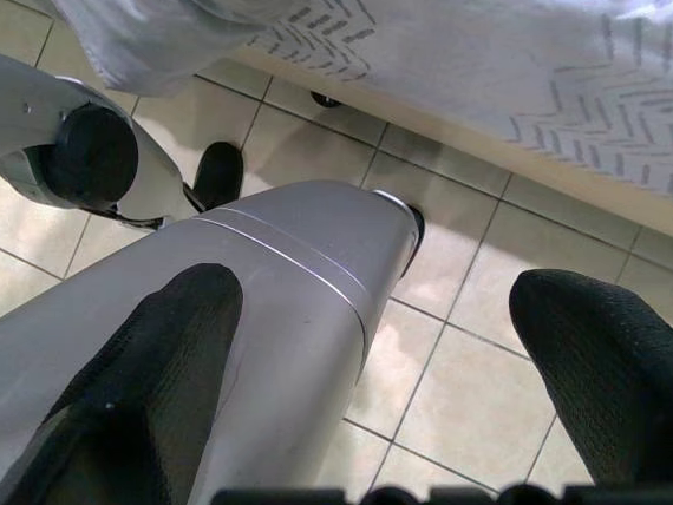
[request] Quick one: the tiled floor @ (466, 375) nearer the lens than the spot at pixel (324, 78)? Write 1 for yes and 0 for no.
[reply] 0
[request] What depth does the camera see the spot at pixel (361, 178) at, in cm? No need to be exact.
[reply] Around 69 cm
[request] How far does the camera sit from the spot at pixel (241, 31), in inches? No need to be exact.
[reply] Around 13 in
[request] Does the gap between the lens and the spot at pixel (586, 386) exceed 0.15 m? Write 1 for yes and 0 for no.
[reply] 0
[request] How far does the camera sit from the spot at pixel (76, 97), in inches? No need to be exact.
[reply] Around 14 in
